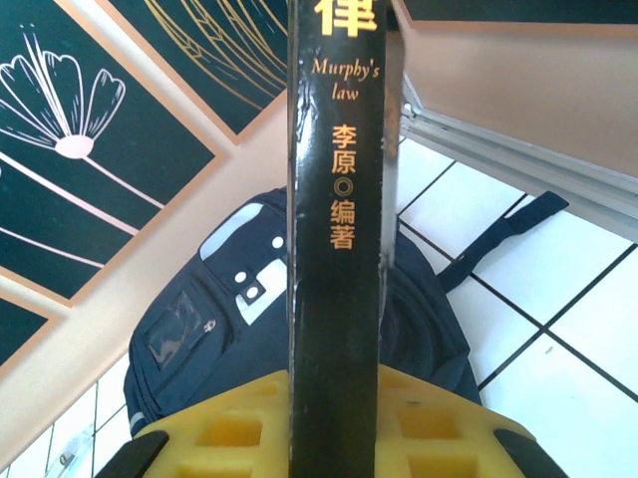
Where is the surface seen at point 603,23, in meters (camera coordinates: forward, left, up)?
(0.282, -0.205, 0.159)

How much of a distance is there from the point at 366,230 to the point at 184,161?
0.551m

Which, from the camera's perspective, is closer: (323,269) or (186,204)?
(323,269)

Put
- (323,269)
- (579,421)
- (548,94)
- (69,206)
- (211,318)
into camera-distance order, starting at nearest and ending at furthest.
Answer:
(323,269) < (579,421) < (548,94) < (211,318) < (69,206)

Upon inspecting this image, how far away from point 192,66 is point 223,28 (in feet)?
0.204

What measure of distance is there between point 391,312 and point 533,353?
107mm

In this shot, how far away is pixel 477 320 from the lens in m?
0.326

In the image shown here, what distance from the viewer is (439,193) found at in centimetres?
43.4

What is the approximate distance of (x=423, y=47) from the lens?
0.490m

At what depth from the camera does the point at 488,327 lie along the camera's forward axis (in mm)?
317

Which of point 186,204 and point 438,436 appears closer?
point 438,436

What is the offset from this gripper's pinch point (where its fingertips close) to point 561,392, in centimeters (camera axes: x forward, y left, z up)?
(17.0, -16.2, -6.7)

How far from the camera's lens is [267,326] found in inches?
14.93

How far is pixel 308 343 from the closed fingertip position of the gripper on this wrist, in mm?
41

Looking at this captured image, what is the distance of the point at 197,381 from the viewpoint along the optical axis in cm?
38.4

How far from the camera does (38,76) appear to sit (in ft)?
1.474

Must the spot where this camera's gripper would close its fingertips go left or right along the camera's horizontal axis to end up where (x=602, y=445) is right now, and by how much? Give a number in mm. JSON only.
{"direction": "right", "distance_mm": 170}

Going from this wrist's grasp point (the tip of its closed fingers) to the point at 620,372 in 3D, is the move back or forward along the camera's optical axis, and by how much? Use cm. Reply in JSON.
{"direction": "forward", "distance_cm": 15.9}

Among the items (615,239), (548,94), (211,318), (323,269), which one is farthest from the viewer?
(211,318)

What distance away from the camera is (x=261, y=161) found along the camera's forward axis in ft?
1.981

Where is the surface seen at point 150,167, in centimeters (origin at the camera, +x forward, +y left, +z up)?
(54.3, 23.4, 10.5)

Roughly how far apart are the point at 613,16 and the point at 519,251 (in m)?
0.181

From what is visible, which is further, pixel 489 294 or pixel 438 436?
pixel 489 294

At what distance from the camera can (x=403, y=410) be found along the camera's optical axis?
0.227 ft

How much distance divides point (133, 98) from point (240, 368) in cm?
36.7

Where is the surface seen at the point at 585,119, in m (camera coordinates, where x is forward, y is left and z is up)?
(0.348, -0.238, 0.111)

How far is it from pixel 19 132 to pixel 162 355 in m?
0.317
